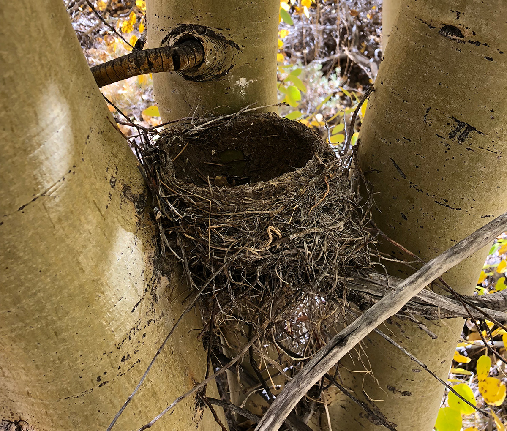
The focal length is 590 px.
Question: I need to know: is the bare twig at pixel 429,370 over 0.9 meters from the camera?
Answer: No.

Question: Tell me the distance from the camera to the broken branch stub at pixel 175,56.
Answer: 0.42 meters.

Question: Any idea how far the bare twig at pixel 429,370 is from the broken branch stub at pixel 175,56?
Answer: 0.28 meters.

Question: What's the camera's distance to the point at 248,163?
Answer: 0.59 meters.

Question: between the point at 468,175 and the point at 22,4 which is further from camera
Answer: The point at 468,175.

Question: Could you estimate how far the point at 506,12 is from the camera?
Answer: 0.37 meters.

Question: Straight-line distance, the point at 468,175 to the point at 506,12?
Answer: 0.11 meters.

